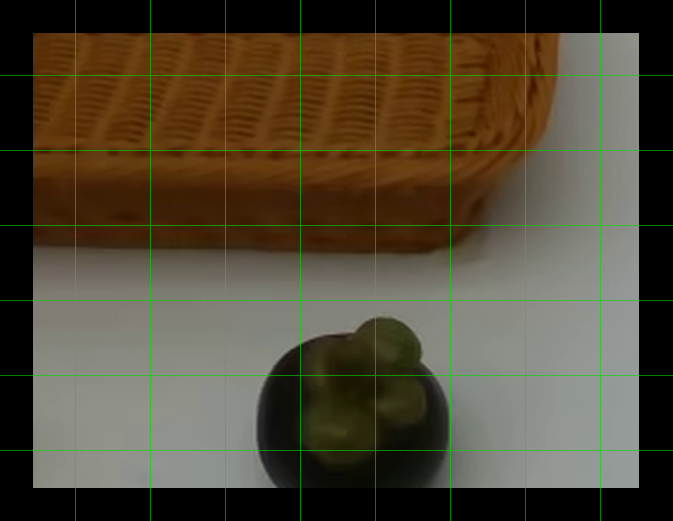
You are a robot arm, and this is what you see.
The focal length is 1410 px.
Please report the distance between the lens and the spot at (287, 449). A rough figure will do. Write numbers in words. four hundred forty millimetres
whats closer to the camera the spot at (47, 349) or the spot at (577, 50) the spot at (47, 349)
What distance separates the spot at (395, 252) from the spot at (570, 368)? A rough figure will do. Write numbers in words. ninety-three millimetres
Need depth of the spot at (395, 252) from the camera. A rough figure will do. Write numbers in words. five hundred sixty-three millimetres
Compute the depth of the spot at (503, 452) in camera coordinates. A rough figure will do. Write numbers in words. four hundred eighty-one millimetres
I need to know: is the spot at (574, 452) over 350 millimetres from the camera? yes
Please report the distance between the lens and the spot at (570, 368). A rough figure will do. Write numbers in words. five hundred six millimetres
